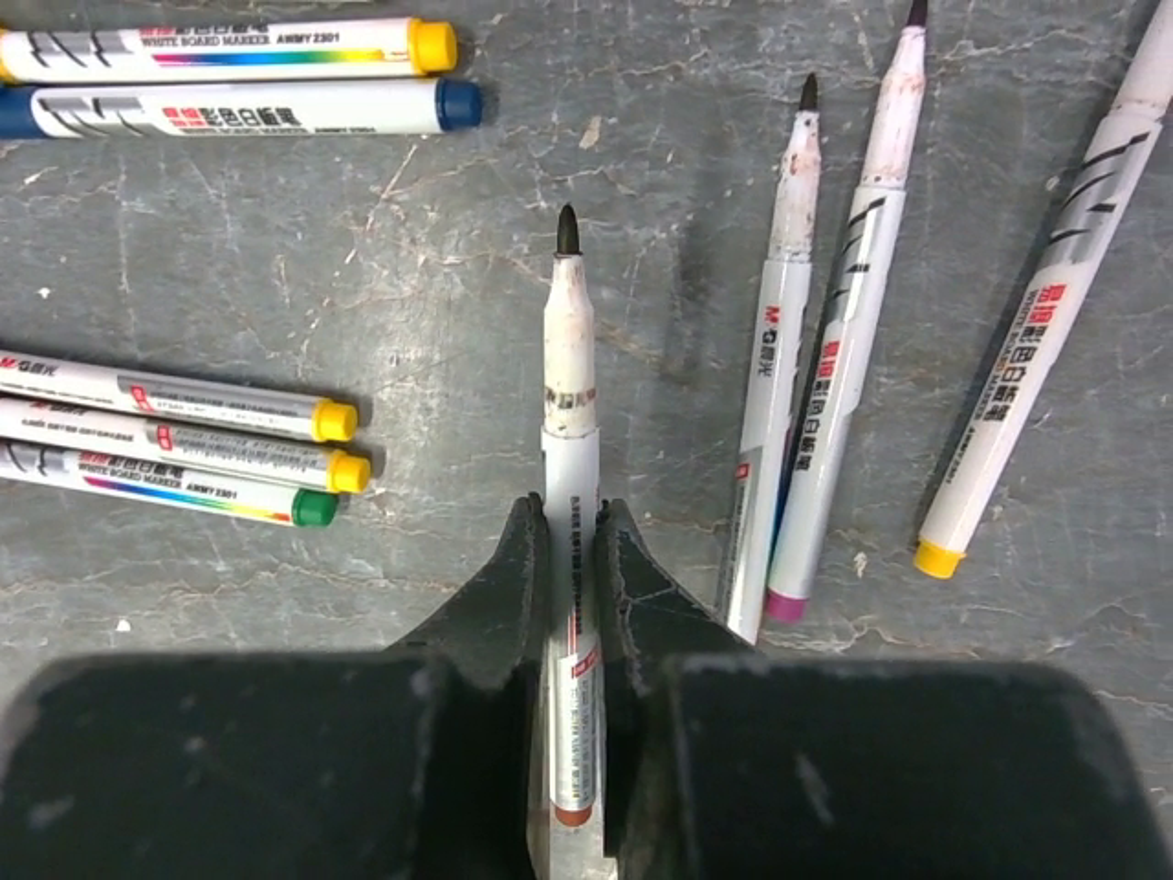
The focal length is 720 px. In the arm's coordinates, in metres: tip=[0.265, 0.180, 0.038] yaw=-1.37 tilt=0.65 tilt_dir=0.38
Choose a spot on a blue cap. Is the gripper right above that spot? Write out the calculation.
Blue cap: pixel (459, 99)
Spot straight below the gripper: (593, 481)
Offset right in the picture ≈ -0.027 m
Offset up in the picture ≈ 0.085 m
Picture right, in the arm's axes = (cos(yaw), sin(yaw)) = (cos(-1.37), sin(-1.37)) = (0.199, -0.980)
Picture up, in the arm's axes = (-sin(yaw), cos(yaw)) = (0.980, 0.199)
Move = offset right · picture right + offset up · picture up = -0.027 · (0.199, -0.980) + 0.085 · (0.980, 0.199) = (0.078, 0.043) m
New position = tip + move = (0.265, 0.180) + (0.078, 0.043) = (0.343, 0.223) m
Distance to move = √(0.078² + 0.043²) = 0.089 m
Lined up (within 0.02 m)? 0.089 ≥ 0.02, so no
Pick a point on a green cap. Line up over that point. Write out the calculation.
Green cap: pixel (316, 508)
Spot straight below the gripper: (593, 481)
Offset right in the picture ≈ -0.069 m
Offset up in the picture ≈ -0.008 m
Picture right, in the arm's axes = (cos(yaw), sin(yaw)) = (cos(-1.37), sin(-1.37)) = (0.199, -0.980)
Picture up, in the arm's axes = (-sin(yaw), cos(yaw)) = (0.980, 0.199)
Move = offset right · picture right + offset up · picture up = -0.069 · (0.199, -0.980) + (-0.008) · (0.980, 0.199) = (-0.022, 0.066) m
New position = tip + move = (0.265, 0.180) + (-0.022, 0.066) = (0.243, 0.246) m
Distance to move = √((-0.022)² + 0.066²) = 0.070 m
Lined up before the move (within 0.02 m)? 0.070 ≥ 0.02, so no
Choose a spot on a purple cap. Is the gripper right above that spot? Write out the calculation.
Purple cap: pixel (789, 609)
Spot straight below the gripper: (593, 481)
Offset right in the picture ≈ 0.049 m
Offset up in the picture ≈ -0.027 m
Picture right, in the arm's axes = (cos(yaw), sin(yaw)) = (cos(-1.37), sin(-1.37)) = (0.199, -0.980)
Picture up, in the arm's axes = (-sin(yaw), cos(yaw)) = (0.980, 0.199)
Move = offset right · picture right + offset up · picture up = 0.049 · (0.199, -0.980) + (-0.027) · (0.980, 0.199) = (-0.017, -0.053) m
New position = tip + move = (0.265, 0.180) + (-0.017, -0.053) = (0.248, 0.127) m
Distance to move = √((-0.017)² + (-0.053)²) = 0.056 m
Lined up (within 0.02 m)? 0.056 ≥ 0.02, so no
